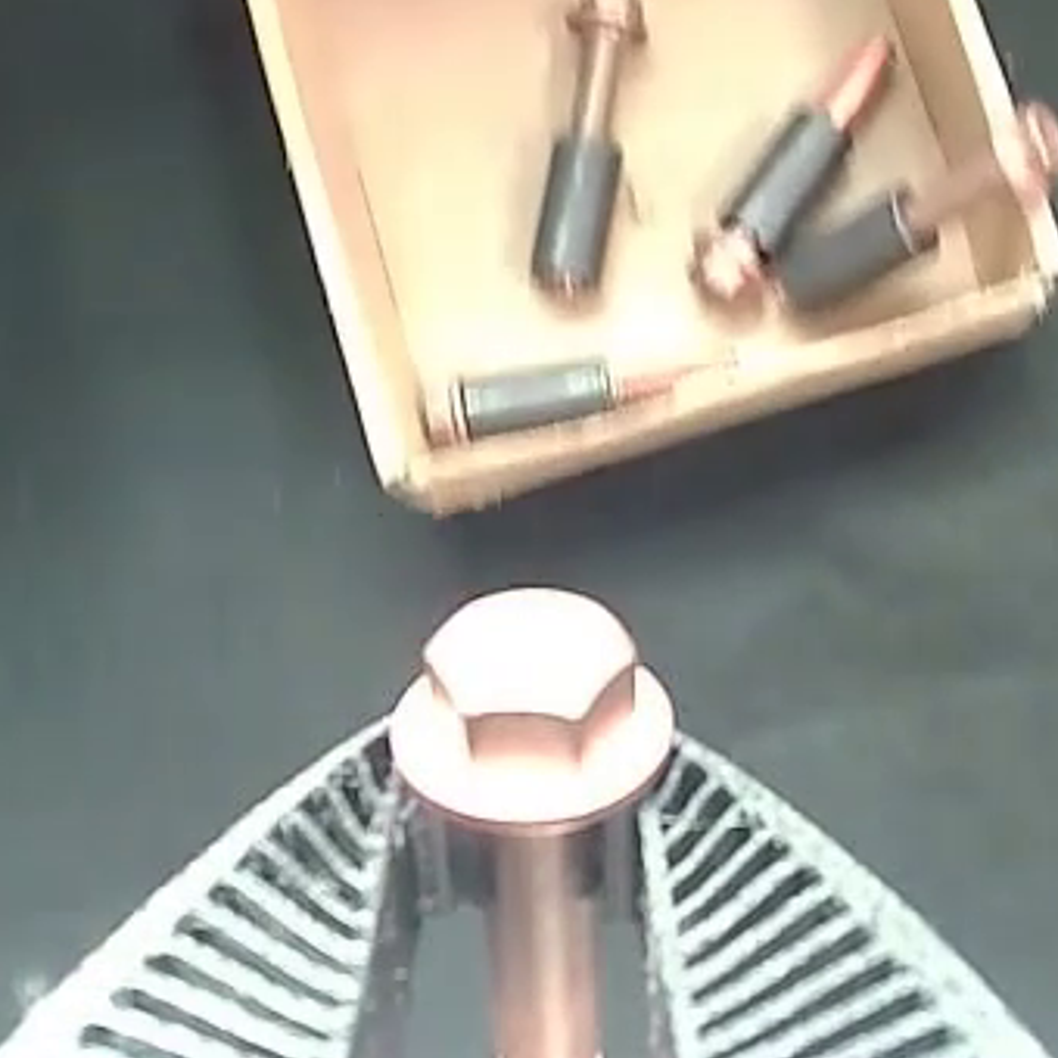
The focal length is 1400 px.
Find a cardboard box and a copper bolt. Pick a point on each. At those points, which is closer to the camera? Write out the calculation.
Cardboard box: at (325, 163), depth ≈ 33.6 cm
Copper bolt: at (530, 891), depth ≈ 11.4 cm
Compare the depths: 11.4 < 33.6
Answer: copper bolt
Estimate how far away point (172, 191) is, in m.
0.365
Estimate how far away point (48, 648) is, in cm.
34.1
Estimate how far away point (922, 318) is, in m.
0.320
